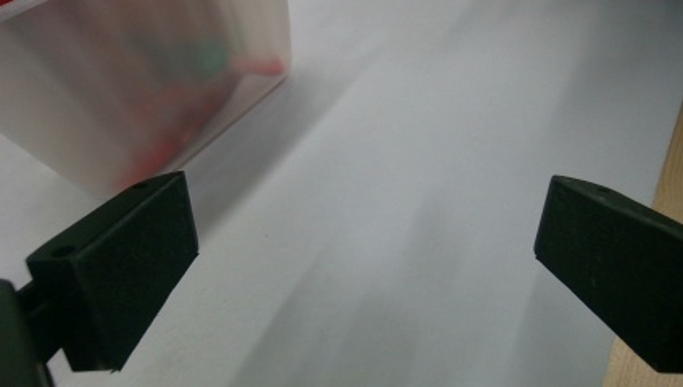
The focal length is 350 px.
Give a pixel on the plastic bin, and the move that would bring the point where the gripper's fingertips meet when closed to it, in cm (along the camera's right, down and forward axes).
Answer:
(145, 89), offset (-8.8, -4.3, 2.6)

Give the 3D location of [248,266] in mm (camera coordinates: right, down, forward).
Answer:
(-39, 31, 148)

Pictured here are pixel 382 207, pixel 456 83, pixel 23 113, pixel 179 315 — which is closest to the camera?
pixel 23 113

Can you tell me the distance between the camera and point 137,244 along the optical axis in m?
0.068

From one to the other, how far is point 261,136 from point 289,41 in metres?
0.057

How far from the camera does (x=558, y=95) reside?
19.3cm

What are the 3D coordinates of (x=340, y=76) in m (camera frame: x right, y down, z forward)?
(-0.001, -0.071, 0.211)

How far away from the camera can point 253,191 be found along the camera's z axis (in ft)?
0.555

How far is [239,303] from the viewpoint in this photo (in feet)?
0.459

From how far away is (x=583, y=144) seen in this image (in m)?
0.173

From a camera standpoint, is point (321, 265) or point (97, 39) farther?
point (321, 265)

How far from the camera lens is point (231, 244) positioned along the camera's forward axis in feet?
0.507

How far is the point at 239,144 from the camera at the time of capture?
7.32 inches

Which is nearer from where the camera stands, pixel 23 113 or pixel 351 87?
pixel 23 113

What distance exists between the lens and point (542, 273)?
139 millimetres

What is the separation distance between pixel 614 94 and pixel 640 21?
0.079 meters

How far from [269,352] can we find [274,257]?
0.124ft
